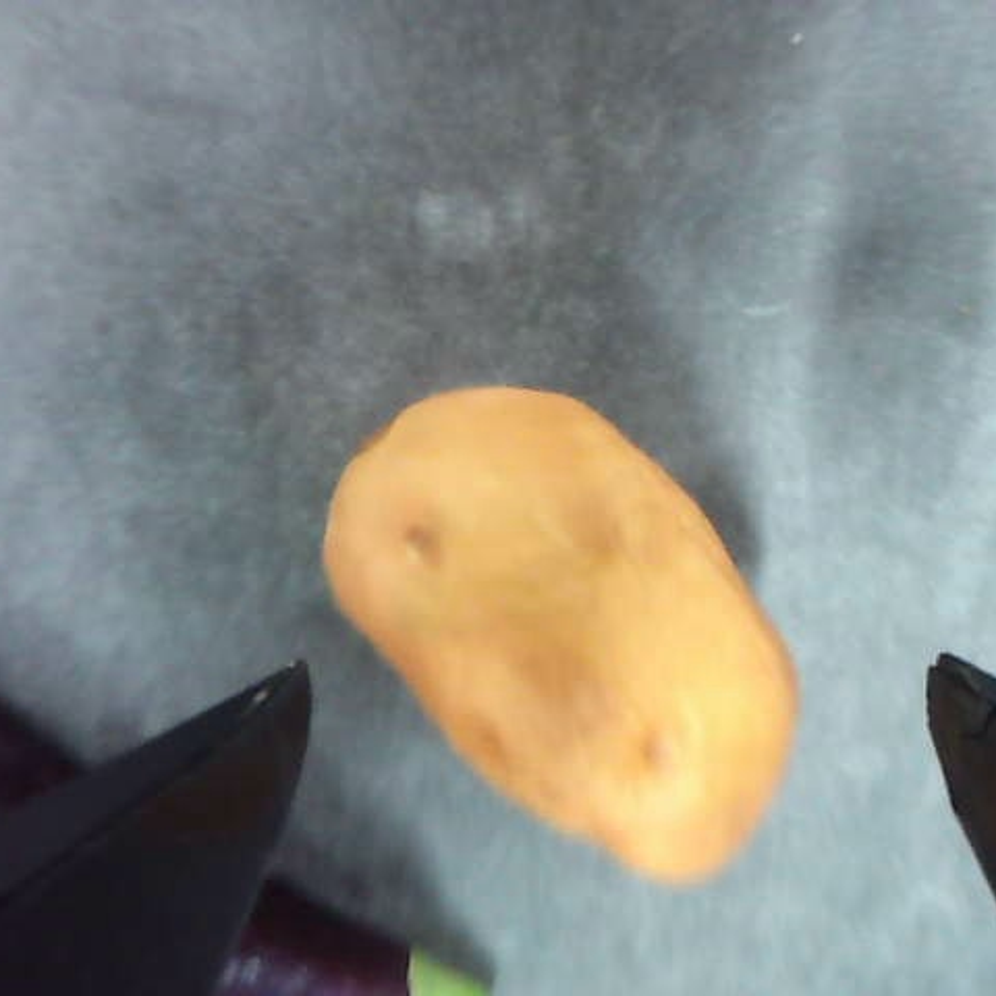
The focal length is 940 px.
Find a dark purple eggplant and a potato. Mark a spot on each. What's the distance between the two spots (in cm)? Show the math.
Dark purple eggplant: pixel (299, 949), depth ~ 17.2 cm
Potato: pixel (561, 606), depth ~ 14.7 cm
Difference across the image ~ 8.1 cm
Depth difference = 17.2 - 14.7 = 2.5 cm
Total distance = sqrt(difference across the image**2 + depth difference**2) = sqrt(8.1**2 + 2.5**2) = 8.5 cm
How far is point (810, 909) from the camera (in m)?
0.221
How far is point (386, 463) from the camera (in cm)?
15.6
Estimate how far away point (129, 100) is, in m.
0.175
